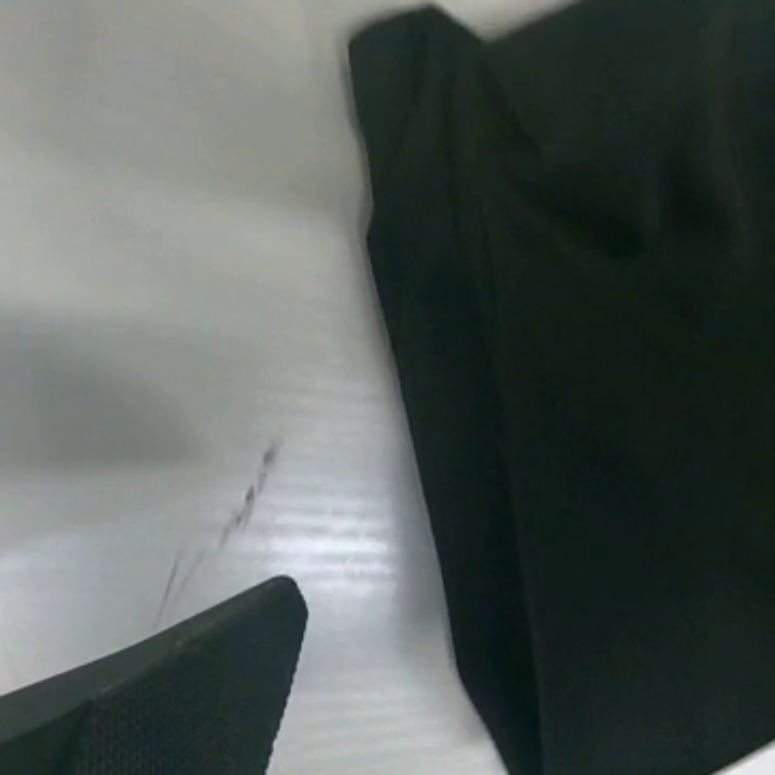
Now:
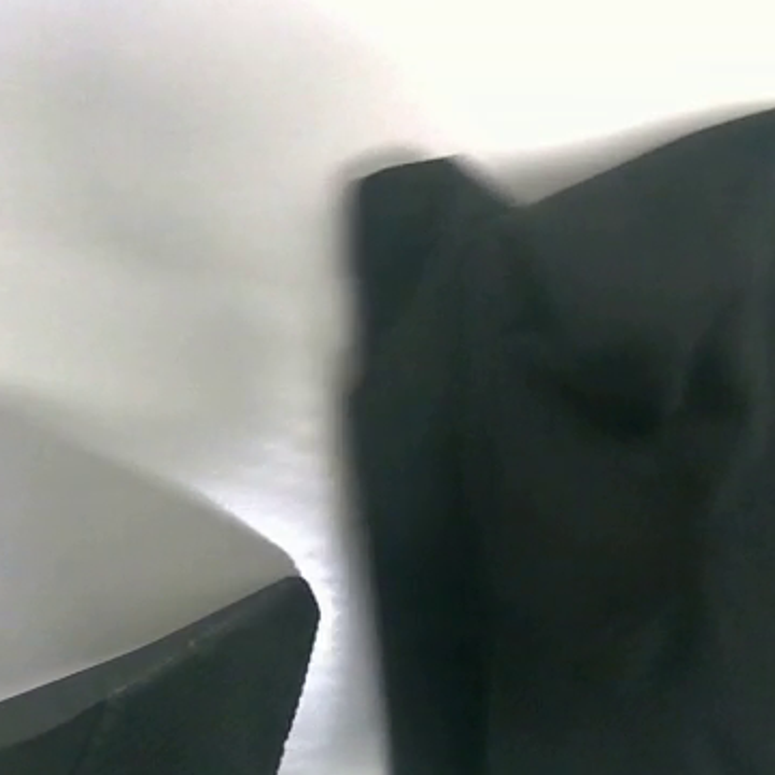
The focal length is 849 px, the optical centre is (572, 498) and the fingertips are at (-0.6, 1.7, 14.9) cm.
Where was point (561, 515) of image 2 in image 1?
[560, 337]
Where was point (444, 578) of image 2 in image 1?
[467, 400]
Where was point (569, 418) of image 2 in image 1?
[557, 244]
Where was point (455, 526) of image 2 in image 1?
[470, 352]
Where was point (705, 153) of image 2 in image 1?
out of view
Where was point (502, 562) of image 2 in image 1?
[515, 383]
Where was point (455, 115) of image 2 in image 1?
out of view
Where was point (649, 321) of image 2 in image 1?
[616, 147]
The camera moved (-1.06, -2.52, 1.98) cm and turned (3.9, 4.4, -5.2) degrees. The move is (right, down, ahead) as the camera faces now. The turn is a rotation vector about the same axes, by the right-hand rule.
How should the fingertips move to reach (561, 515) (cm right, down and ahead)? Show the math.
In image 1: (560, 337)
Lens distortion: small
With the camera's turn undone = (560, 337) rotated by (-3.9, -4.4, 5.2) degrees = (507, 392)
Disparity in y = 392 - 515 = -123 px
Pixels from centre = 392 - 498 = -106 px
Depth = (focal length * move down - pixels from centre * move ahead) / disparity = (849 * (-2.52) - (-106) * 1.98) / (-123) = (-2139.48 - (-209.88)) / (-123) = -1929.6 / (-123) = 15.7 cm
Right of the camera = (x - centre x) * depth / focal length = (561 - 572) * 15.7 / 849 = -0.2 cm
Down from the camera = (y - centre y) * depth / focal length = (515 - 498) * 15.7 / 849 = 0.3 cm
From the fingertips = (right, down, depth) - fingertips = (-0.2, 0.3, 15.7) - (-0.6, 1.7, 14.9) = (0.4, -1.4, 0.8) cm
Between the fingers? no
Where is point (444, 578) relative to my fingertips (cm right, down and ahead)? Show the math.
In image 1: (467, 400)
Lens distortion: small
With the camera's turn undone = (467, 400) rotated by (-3.9, -4.4, 5.2) degrees = (408, 445)
Disparity in y = 445 - 578 = -133 px
Pixels from centre = 445 - 498 = -53 px
Depth = (focal length * move down - pixels from centre * move ahead) / disparity = (849 * (-2.52) - (-53) * 1.98) / (-133) = (-2139.48 - (-104.94)) / (-133) = -2034.54 / (-133) = 15.3 cm
Right of the camera = (x - centre x) * depth / focal length = (444 - 572) * 15.3 / 849 = -2.3 cm
Down from the camera = (y - centre y) * depth / focal length = (578 - 498) * 15.3 / 849 = 1.4 cm
From the fingertips = (right, down, depth) - fingertips = (-2.3, 1.4, 15.3) - (-0.6, 1.7, 14.9) = (-1.7, -0.3, 0.4) cm
Between the fingers? yes
